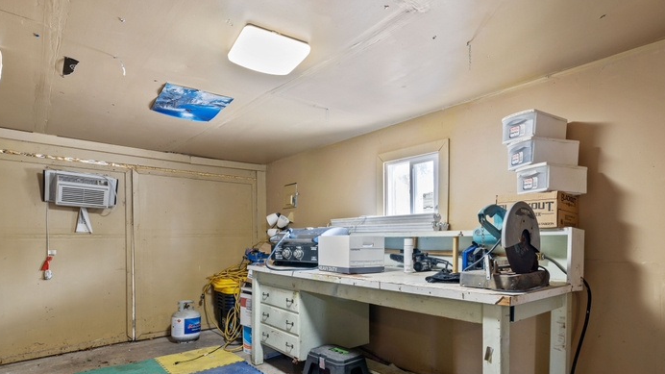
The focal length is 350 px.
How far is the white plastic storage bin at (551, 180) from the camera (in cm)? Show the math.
Edges: (516, 178), (587, 179)
Actual span ≈ 39.0 cm
Span in the image = √((587 − 516)² + (179 − 178)²) = 71 px
Depth = focal length × actual span ÷ span in the image = 350 × 39.0 ÷ 71 = 192.3 cm
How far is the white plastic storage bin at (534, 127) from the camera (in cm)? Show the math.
Edges: (502, 128), (567, 122)
Actual span ≈ 36.9 cm
Span in the image = √((567 − 502)² + (128 − 122)²) = 65 px
Depth = focal length × actual span ÷ span in the image = 350 × 36.9 ÷ 65 = 198.7 cm
